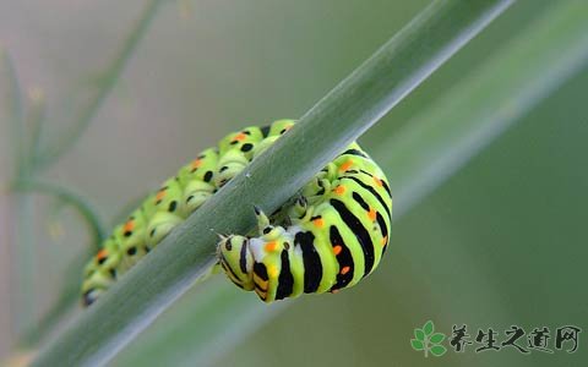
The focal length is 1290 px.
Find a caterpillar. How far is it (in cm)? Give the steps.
Position in the image: (279, 240)
Edge pixels: (103, 242), (390, 213)
Size in the image = sqrt((390 - 103)^2 + (242 - 213)^2) = 288 px
True size: about 2.6 cm
Depth = focal length * true size / size in the image = 1290 * 2.6 / 288 = 11.6 cm
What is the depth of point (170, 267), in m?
0.102
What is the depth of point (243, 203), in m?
0.099
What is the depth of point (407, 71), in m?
0.093
